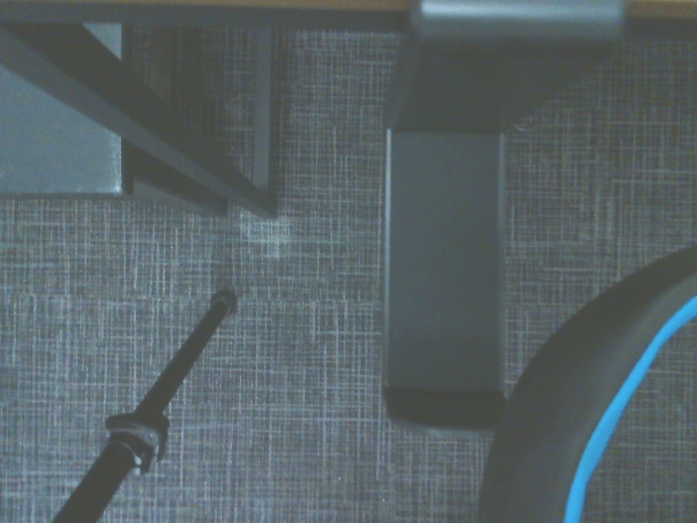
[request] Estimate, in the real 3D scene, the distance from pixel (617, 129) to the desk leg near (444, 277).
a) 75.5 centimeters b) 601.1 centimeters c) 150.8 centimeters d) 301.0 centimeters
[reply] a) 75.5 centimeters
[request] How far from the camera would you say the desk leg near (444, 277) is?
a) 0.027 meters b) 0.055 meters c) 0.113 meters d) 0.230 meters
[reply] d) 0.230 meters
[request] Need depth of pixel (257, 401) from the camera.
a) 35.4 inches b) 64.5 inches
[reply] a) 35.4 inches
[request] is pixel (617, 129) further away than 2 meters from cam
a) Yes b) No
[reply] b) No
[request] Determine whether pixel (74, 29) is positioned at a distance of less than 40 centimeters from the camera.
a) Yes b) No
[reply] a) Yes
